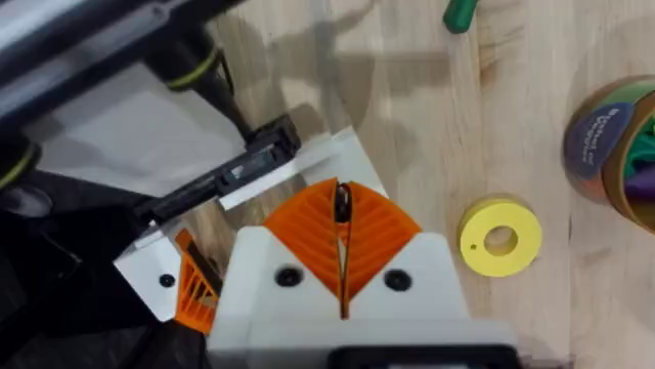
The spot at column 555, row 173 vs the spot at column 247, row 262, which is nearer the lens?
The spot at column 247, row 262
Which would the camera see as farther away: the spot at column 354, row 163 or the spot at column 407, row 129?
The spot at column 407, row 129
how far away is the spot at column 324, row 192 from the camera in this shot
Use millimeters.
About 181 mm
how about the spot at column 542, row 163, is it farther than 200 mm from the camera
Yes
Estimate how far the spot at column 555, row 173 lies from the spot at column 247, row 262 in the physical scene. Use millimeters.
About 381 mm
